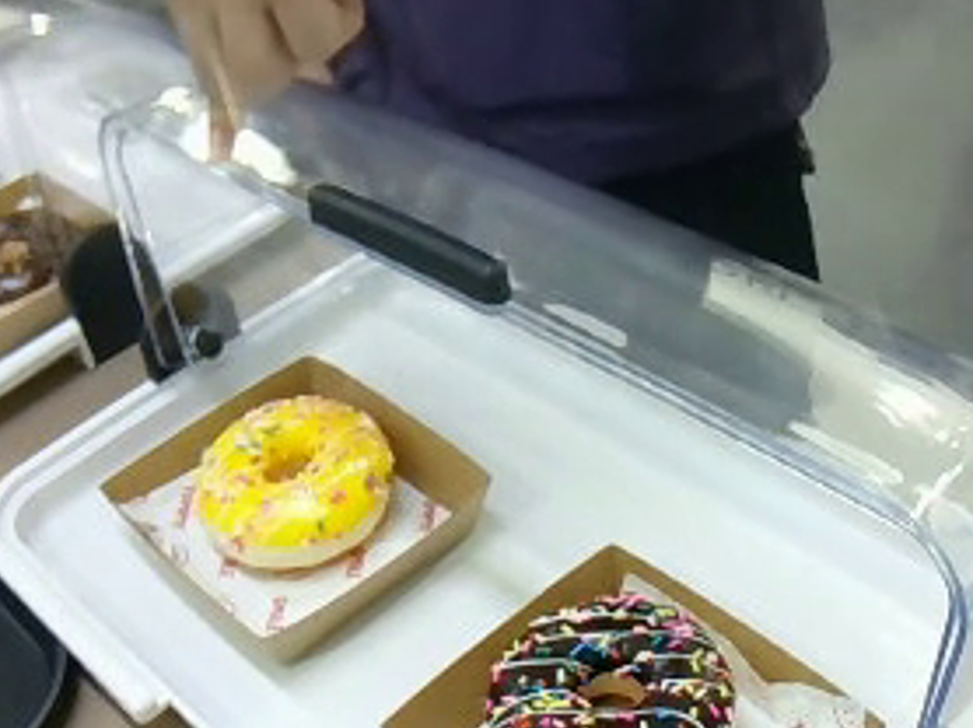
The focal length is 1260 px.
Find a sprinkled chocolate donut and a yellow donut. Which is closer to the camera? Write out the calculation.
Sprinkled chocolate donut: at (614, 694), depth ≈ 46.2 cm
Yellow donut: at (295, 484), depth ≈ 56.2 cm
Compare the depths: 46.2 < 56.2
Closer: sprinkled chocolate donut
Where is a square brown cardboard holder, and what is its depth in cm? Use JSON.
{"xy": [435, 467], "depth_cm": 58.2}
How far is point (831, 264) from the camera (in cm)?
227.9
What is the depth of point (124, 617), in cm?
55.9
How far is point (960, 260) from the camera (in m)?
2.24
